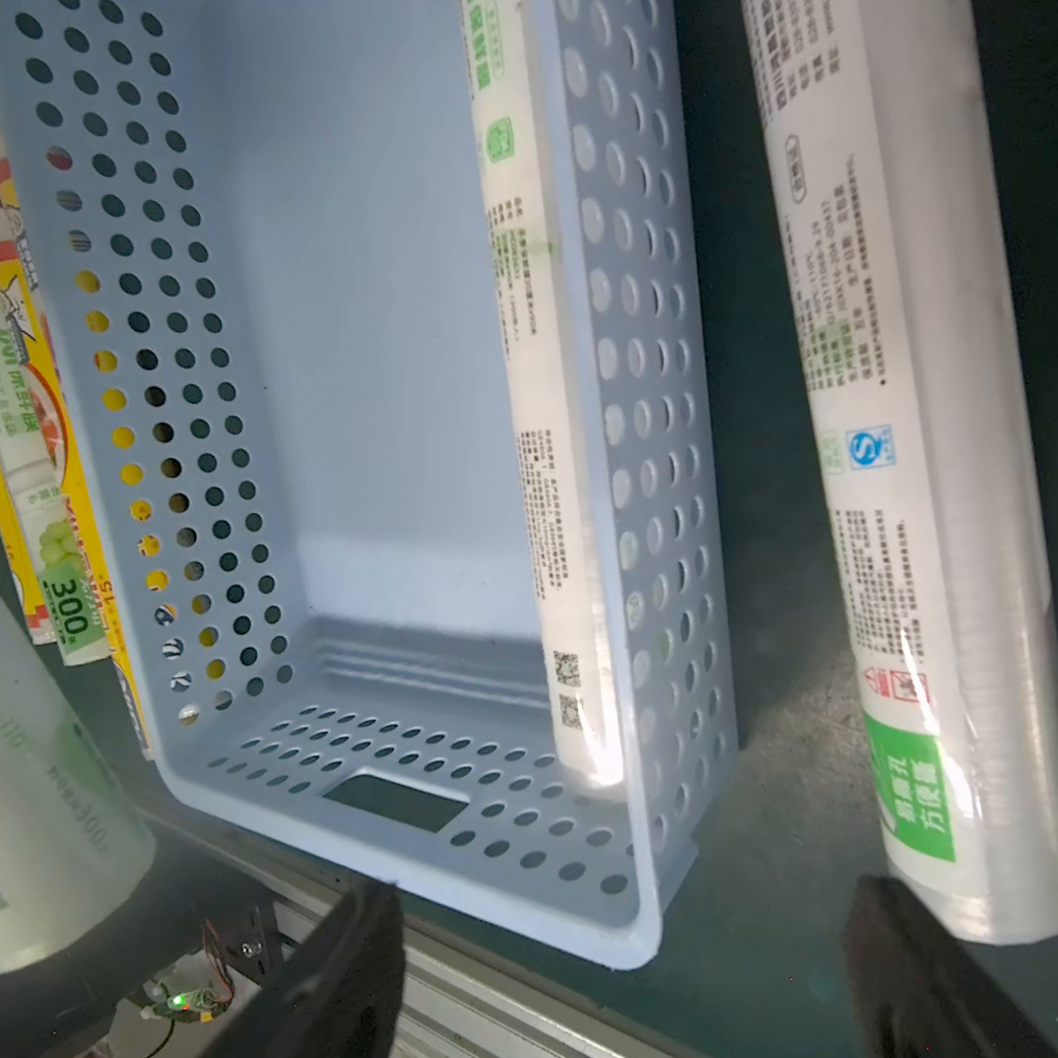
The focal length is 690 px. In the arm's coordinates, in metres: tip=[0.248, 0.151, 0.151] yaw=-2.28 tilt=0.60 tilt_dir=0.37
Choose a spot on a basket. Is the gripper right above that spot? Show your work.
Basket: at (235, 89)
Where the gripper would land: (865, 632)
Error right in the picture ≈ -0.281 m
Error up in the picture ≈ 0.192 m
Picture right, in the arm's axes = (cos(yaw), sin(yaw)) = (cos(-2.28), sin(-2.28)) = (-0.651, -0.759)
Picture up, in the arm's axes = (-sin(yaw), cos(yaw)) = (0.759, -0.651)
Move = error right × picture right + error up × picture up = -0.281 × (-0.651, -0.759) + 0.192 × (0.759, -0.651) = (0.329, 0.088) m
Target = tip + move = (0.248, 0.151) + (0.329, 0.088) = (0.577, 0.239) m
Length of the move = √(0.329² + 0.088²) = 0.341 m
Lined up (within 0.02 m)? 0.341 ≥ 0.02, so no
